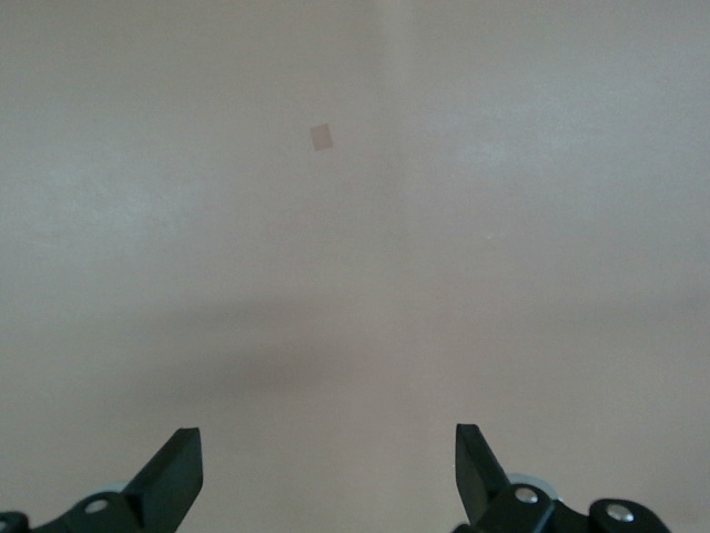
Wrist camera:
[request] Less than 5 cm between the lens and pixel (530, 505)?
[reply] no
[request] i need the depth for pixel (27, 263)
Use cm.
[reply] 57.1 cm
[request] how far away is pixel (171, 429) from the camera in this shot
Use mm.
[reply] 599 mm
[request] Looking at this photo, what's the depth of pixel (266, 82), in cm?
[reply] 52.3 cm
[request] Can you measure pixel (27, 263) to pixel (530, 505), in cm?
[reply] 67.9 cm
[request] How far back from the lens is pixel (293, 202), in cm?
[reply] 54.4 cm
